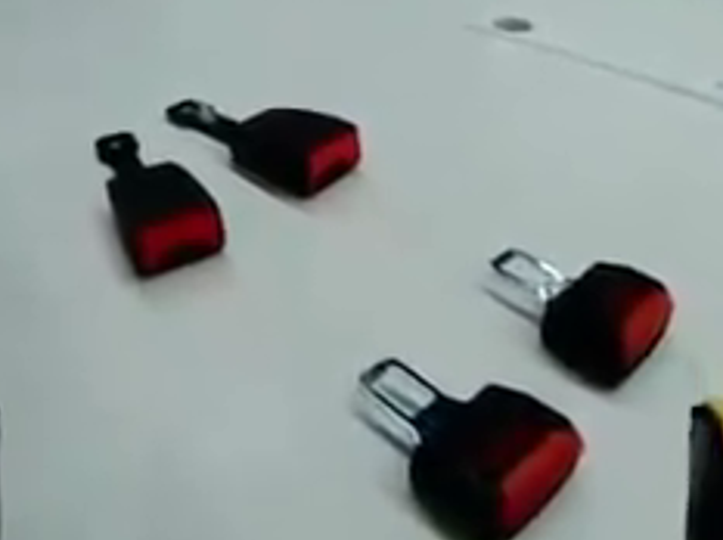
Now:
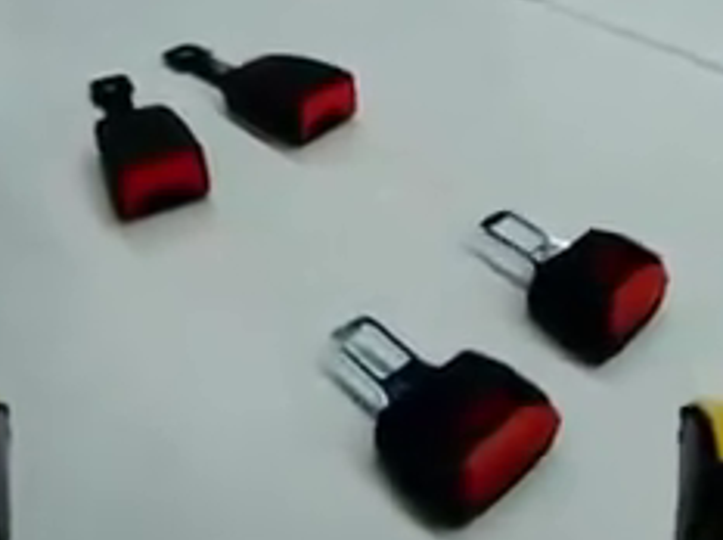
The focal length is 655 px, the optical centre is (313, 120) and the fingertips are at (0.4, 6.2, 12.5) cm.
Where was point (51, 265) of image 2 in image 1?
[67, 322]
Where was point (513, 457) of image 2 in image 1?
[542, 482]
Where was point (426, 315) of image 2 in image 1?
[445, 353]
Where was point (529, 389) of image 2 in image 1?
[553, 416]
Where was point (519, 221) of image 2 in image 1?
[527, 259]
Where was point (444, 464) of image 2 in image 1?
[480, 491]
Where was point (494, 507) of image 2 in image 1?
[526, 530]
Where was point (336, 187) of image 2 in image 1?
[347, 236]
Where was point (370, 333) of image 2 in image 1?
[396, 374]
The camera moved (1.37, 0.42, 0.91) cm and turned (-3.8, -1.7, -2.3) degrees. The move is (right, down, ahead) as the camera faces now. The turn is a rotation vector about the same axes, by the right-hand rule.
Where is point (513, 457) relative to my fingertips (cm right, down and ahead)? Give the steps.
Same point in image 1: (542, 482)
Lens distortion: too large to triangulate
Estimated depth ≈ 17.5 cm
Right of the camera ≈ 6.1 cm
Down from the camera ≈ 10.3 cm
Offset = (right, down, depth) - fingertips = (6.1, 10.3, 17.5) - (0.4, 6.2, 12.5) = (5.7, 4.1, 5.0) cm
Would the fingertips close on that exact spot? no
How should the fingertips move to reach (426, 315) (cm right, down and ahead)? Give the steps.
Same point in image 1: (445, 353)
Lens distortion: too large to triangulate
Estimated depth ≈ 25.7 cm
Right of the camera ≈ 4.6 cm
Down from the camera ≈ 8.0 cm
Offset = (right, down, depth) - fingertips = (4.6, 8.0, 25.7) - (0.4, 6.2, 12.5) = (4.2, 1.8, 13.2) cm
Would the fingertips close on that exact spot? no
